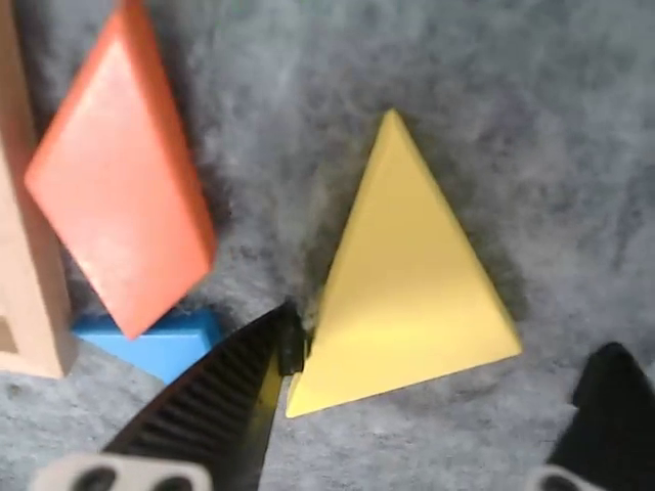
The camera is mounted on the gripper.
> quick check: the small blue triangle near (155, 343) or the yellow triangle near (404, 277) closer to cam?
The yellow triangle.
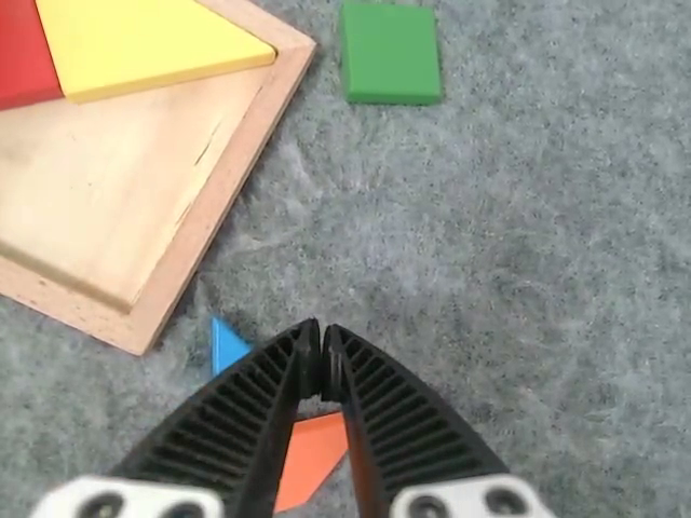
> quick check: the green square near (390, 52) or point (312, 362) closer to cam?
Point (312, 362).
